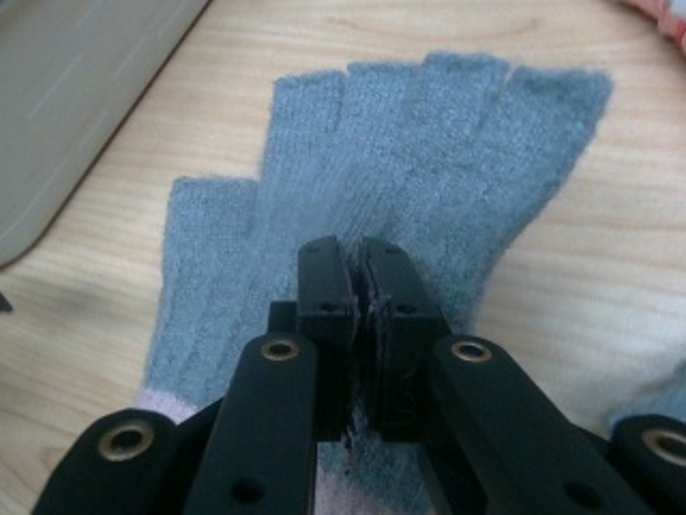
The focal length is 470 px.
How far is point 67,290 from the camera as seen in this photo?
17.5 cm

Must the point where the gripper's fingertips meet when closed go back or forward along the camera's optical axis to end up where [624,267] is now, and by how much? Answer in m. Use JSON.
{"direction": "forward", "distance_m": 0.031}

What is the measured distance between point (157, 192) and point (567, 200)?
0.514 feet

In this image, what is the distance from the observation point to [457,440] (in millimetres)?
63

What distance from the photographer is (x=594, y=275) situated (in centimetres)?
14.4

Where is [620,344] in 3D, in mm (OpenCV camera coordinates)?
(75, 24, 133)

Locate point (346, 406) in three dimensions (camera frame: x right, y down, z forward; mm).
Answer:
(0, 25, 79)

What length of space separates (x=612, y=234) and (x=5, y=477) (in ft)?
0.677

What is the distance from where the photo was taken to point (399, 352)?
3.01 inches

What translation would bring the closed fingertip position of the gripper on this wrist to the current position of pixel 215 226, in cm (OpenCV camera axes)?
(-3.2, -1.5, 0.7)

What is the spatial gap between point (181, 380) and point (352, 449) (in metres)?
0.054

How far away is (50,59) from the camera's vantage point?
0.571ft

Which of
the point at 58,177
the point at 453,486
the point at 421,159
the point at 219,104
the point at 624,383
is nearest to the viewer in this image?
the point at 453,486

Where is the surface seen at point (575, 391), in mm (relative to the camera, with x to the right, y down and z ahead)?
(61, 35, 129)

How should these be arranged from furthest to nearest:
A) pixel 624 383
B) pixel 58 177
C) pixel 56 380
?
1. pixel 58 177
2. pixel 56 380
3. pixel 624 383

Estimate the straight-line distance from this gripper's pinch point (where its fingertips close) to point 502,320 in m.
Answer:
0.057

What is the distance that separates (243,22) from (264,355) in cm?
23.6

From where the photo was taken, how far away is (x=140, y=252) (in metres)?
0.178

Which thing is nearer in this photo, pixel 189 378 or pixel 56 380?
pixel 189 378

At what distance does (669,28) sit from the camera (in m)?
0.178

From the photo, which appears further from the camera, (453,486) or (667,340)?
(667,340)

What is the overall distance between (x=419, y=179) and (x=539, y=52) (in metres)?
0.131

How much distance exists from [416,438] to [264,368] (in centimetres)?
3.1

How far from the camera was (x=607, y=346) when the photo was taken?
133mm

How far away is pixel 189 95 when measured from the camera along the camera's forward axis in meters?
0.225

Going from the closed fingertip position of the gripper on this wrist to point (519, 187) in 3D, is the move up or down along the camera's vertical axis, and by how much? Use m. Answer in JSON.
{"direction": "up", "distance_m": 0.021}
